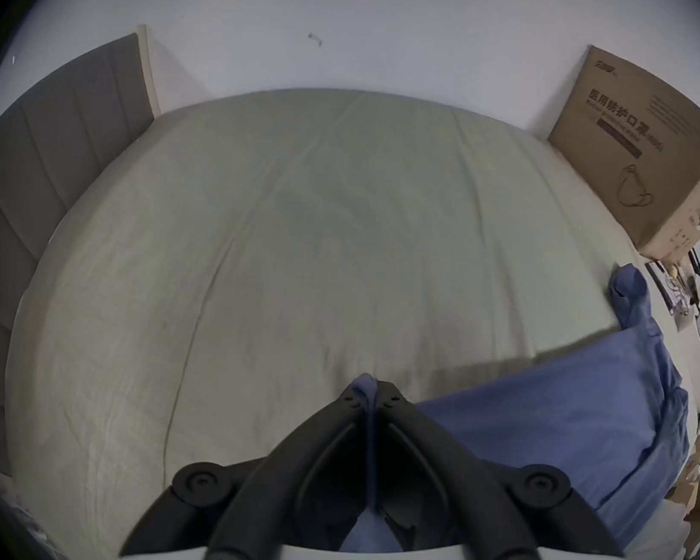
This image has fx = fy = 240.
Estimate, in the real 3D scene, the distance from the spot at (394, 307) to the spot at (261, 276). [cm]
12.5 cm
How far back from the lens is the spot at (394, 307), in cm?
20.8 cm
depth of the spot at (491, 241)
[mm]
263 mm
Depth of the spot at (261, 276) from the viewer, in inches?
8.6 in
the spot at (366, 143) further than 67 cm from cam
No
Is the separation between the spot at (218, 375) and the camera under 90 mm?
No
